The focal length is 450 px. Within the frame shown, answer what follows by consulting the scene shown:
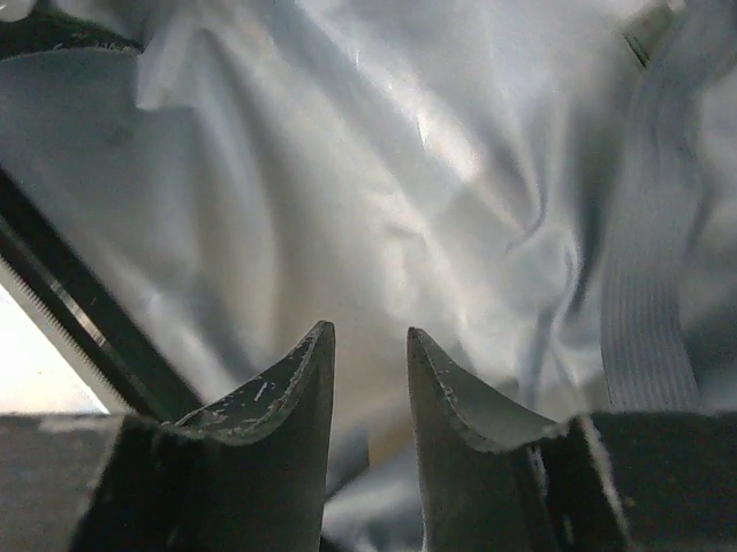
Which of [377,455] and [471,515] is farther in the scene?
[377,455]

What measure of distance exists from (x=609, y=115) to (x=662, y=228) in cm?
4.3

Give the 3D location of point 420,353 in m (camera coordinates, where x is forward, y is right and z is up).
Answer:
(0.117, 0.012, -0.019)

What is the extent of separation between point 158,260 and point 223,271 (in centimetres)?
2.9

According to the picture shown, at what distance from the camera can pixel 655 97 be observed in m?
0.145

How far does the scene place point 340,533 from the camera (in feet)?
0.591

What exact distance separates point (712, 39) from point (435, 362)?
131mm

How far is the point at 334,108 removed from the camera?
8.20 inches

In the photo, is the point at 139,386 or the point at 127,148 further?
the point at 127,148

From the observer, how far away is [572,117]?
0.161m

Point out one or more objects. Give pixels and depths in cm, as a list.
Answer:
- ribbed strap (645,288): 14.4 cm

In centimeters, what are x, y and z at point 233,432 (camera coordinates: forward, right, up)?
(6.8, -2.1, -2.3)

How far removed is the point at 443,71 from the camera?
17.6 centimetres

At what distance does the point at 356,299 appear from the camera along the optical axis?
0.220m

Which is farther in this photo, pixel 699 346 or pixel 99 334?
pixel 99 334

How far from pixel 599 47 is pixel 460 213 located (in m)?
0.077

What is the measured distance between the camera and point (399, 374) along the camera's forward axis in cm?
21.9

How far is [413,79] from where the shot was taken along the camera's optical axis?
7.11 inches
